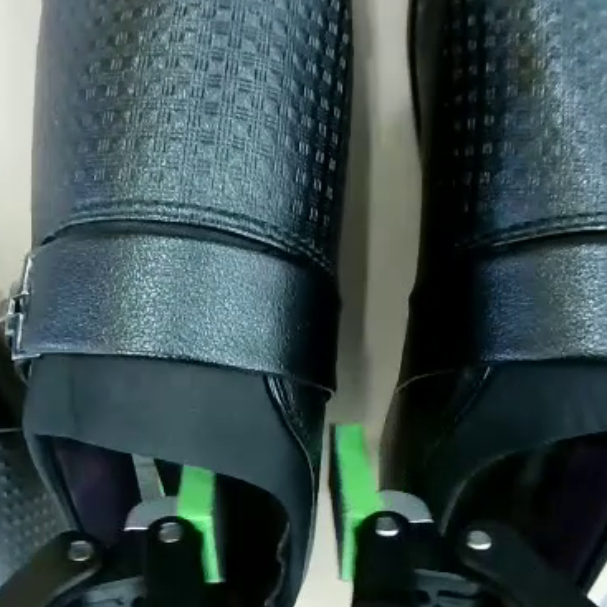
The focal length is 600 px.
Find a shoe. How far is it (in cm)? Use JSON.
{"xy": [176, 305], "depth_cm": 10.5}
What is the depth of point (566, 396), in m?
0.100
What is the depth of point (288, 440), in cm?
11.3
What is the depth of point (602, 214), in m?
0.104
